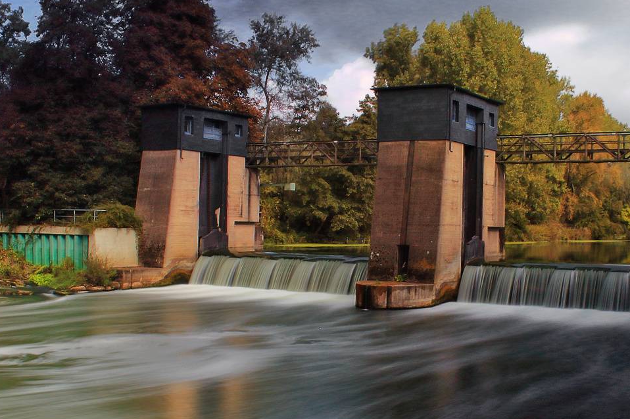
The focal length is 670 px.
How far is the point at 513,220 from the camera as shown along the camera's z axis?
46439mm

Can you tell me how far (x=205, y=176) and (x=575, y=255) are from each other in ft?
66.3

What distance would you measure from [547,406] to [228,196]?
2044 cm

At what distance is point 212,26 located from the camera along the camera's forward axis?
37542 mm

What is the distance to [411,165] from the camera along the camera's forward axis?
20.9 metres

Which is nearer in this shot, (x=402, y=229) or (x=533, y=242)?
(x=402, y=229)

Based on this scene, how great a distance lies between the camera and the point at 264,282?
81.1ft

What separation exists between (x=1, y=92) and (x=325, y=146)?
21.0 m

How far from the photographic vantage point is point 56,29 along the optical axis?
3311 centimetres

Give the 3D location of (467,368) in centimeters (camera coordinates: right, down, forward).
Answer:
(294, 307, 1263)

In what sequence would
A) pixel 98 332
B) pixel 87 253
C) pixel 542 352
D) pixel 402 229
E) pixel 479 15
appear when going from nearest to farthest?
pixel 542 352, pixel 98 332, pixel 402 229, pixel 87 253, pixel 479 15

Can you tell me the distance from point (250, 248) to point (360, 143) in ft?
22.1

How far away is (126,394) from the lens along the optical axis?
11265mm

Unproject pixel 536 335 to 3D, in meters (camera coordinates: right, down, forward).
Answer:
(5.25, 2.98, 15.41)

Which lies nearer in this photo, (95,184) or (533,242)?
(95,184)

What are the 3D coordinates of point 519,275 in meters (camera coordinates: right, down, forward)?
(6.18, 2.00, 19.84)

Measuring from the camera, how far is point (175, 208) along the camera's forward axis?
26192 millimetres

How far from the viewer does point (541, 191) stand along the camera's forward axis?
43807 mm

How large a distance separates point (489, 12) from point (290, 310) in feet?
101

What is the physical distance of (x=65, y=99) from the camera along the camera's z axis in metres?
31.3

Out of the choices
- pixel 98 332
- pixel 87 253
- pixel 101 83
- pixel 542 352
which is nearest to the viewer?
pixel 542 352

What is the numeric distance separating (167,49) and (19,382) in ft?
86.2

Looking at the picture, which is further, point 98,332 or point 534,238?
point 534,238
